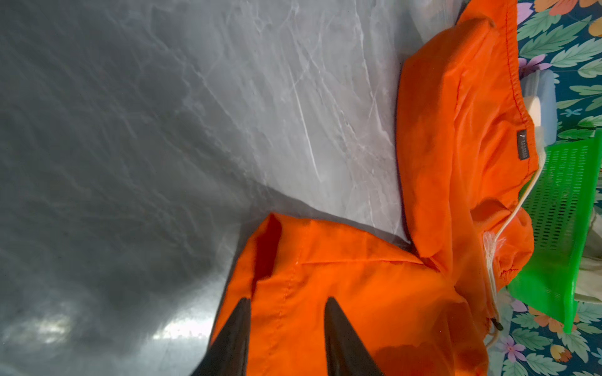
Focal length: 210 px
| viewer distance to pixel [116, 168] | 3.2 in. |
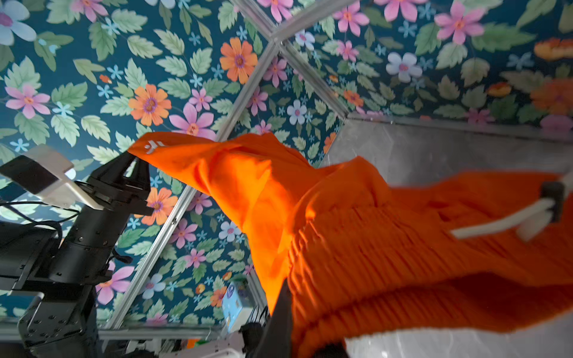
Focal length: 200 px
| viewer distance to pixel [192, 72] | 23.0 in. |
